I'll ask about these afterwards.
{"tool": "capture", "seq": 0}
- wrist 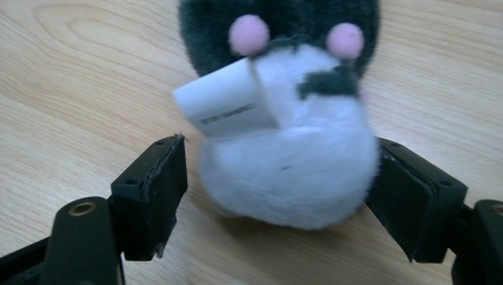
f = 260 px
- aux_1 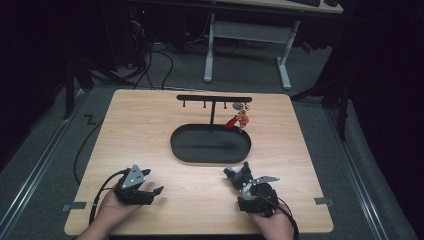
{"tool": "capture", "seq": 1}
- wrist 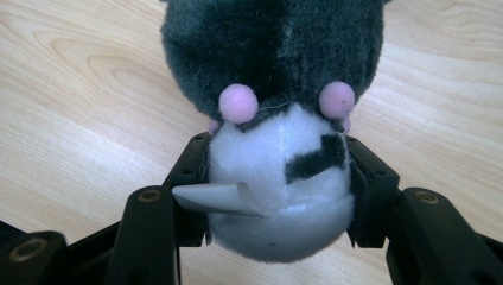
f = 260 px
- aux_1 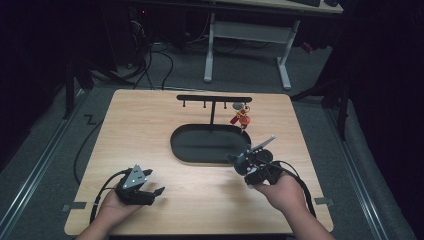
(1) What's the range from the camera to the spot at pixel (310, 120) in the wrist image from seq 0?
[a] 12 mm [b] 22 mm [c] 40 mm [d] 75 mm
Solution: [d] 75 mm
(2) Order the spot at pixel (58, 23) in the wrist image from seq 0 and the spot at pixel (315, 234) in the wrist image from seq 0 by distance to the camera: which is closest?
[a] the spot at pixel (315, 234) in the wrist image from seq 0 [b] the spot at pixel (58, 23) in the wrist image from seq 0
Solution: [a] the spot at pixel (315, 234) in the wrist image from seq 0
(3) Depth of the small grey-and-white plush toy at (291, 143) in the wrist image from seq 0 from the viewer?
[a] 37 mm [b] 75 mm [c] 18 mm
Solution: [b] 75 mm
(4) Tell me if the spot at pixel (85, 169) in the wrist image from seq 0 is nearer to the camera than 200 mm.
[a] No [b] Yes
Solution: [b] Yes
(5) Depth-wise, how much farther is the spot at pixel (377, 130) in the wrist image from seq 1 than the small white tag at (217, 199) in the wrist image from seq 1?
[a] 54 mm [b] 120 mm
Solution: [b] 120 mm
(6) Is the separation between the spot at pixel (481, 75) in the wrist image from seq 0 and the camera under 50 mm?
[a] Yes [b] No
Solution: [b] No
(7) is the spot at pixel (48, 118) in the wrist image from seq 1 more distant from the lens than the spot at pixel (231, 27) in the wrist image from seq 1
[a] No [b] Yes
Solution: [b] Yes
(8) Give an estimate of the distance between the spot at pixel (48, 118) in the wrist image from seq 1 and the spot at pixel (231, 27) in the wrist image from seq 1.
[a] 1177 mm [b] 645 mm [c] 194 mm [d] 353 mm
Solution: [c] 194 mm
